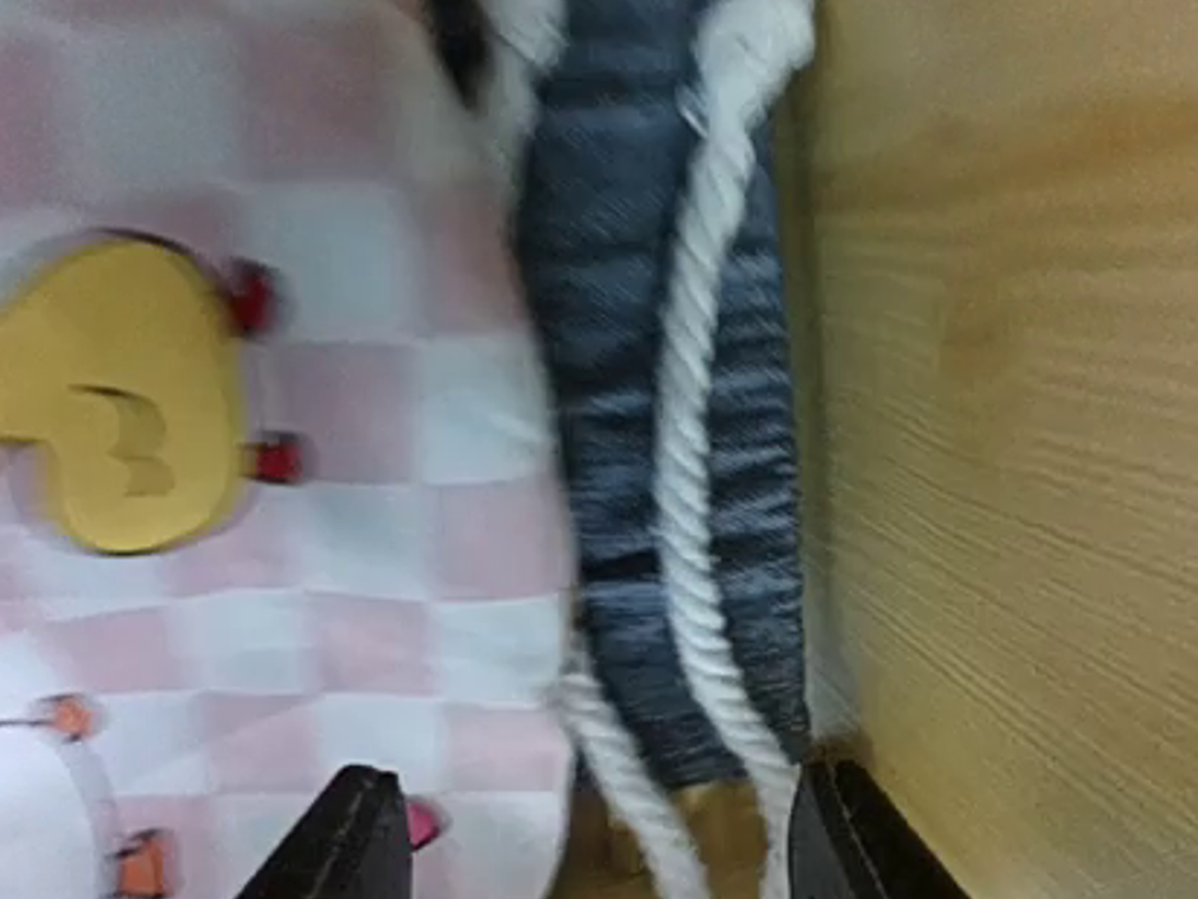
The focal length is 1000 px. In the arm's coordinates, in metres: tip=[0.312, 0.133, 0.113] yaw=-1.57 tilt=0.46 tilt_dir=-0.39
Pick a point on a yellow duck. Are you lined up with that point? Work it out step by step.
Yellow duck: pixel (109, 368)
Spot straight below the gripper: (567, 723)
Offset right in the picture: about -0.047 m
Offset up in the picture: about 0.047 m
Picture right, in the arm's axes = (cos(yaw), sin(yaw)) = (cos(-1.57), sin(-1.57)) = (0.001, -1.000)
Picture up, in the arm's axes = (-sin(yaw), cos(yaw)) = (1.000, 0.001)
Move = offset right * picture right + offset up * picture up = -0.047 * (0.001, -1.000) + 0.047 * (1.000, 0.001) = (0.047, 0.047) m
Goal = tip + move = (0.312, 0.133) + (0.047, 0.047) = (0.359, 0.180) m
Length of the move = sqrt(0.047^2 + 0.047^2) = 0.066 m
Lined up (within 0.02 m)? 0.066 >= 0.02, so no
